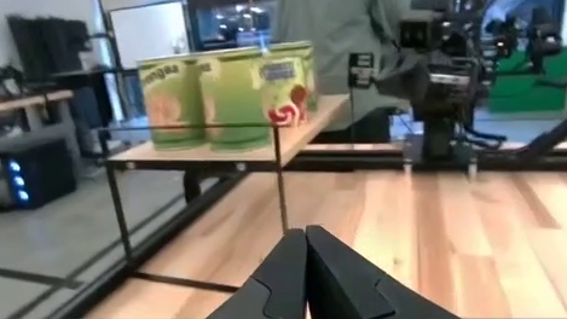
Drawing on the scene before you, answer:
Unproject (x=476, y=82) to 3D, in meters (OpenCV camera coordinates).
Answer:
(0.252, -0.100, 0.525)

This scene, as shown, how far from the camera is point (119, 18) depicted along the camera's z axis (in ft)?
13.80

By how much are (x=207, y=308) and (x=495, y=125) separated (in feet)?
11.92

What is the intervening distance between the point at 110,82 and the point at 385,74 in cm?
408.6

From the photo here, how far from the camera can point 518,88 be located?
348.9 centimetres

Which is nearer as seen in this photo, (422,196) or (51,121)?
(422,196)

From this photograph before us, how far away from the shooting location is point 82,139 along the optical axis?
379.9cm

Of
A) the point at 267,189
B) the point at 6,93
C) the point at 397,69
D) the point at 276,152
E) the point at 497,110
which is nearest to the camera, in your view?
the point at 276,152

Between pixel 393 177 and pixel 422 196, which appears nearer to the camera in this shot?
pixel 422 196

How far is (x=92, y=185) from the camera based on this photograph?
3.44m

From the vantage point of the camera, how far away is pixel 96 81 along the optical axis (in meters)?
3.97

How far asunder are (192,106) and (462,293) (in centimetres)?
33.0

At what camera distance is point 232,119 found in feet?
1.28

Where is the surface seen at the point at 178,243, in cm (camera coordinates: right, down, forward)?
(-14.6, 11.6, 53.0)

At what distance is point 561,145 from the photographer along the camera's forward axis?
0.73 meters

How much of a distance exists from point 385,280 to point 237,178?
0.71 meters

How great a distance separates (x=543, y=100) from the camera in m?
3.47
